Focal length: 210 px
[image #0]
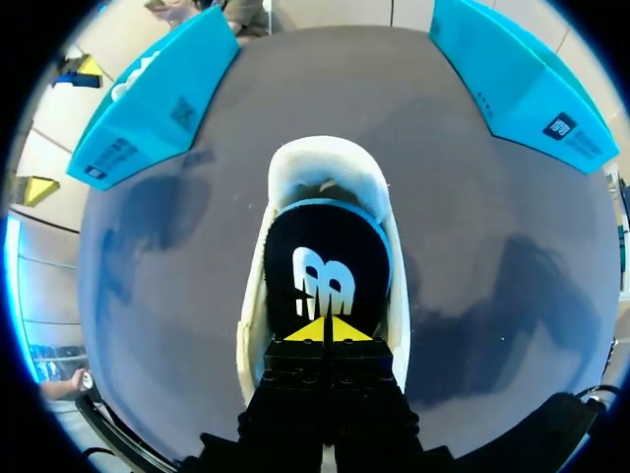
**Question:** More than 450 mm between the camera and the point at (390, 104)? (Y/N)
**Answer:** N.

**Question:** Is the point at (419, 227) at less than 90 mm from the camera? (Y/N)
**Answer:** N.

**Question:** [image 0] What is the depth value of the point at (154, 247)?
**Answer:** 205 mm.

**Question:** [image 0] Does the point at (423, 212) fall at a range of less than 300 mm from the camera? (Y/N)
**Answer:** Y.

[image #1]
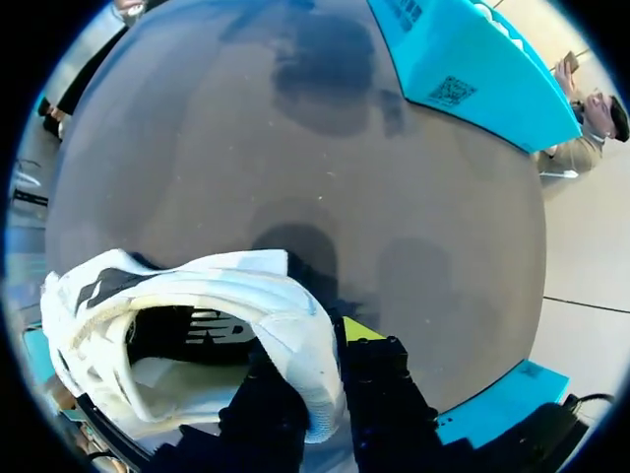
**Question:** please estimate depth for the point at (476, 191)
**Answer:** 191 mm.

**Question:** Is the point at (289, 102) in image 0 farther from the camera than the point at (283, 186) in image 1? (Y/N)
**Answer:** Y.

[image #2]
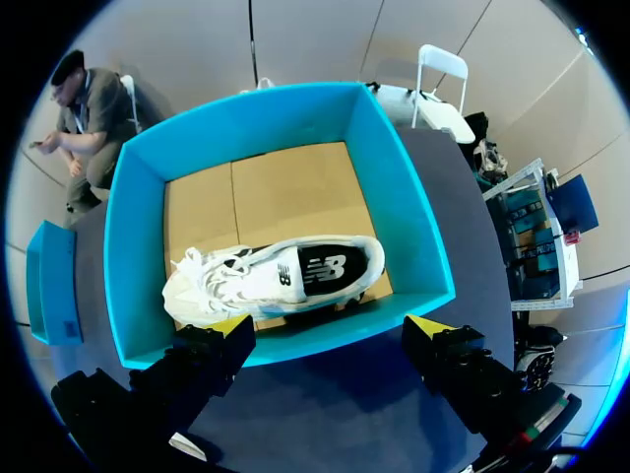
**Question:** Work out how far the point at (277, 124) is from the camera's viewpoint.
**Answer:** 272 mm.

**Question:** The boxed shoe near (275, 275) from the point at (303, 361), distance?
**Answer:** 163 mm.

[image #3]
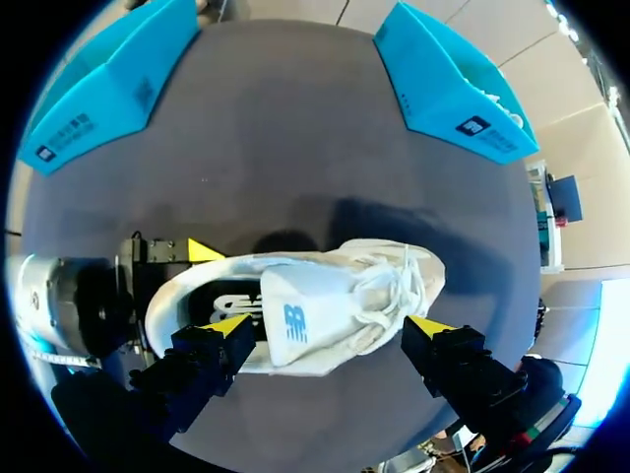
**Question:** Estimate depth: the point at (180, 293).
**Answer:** 114 mm.

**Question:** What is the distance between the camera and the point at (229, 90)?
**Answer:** 211 mm.

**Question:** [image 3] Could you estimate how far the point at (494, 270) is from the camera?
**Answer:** 336 mm.

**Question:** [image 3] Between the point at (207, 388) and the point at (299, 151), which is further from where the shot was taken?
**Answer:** The point at (299, 151).

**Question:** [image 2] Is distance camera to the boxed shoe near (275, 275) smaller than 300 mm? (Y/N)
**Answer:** Y.

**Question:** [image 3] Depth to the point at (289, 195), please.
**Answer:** 226 mm.

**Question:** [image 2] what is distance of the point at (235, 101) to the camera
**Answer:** 202 mm.

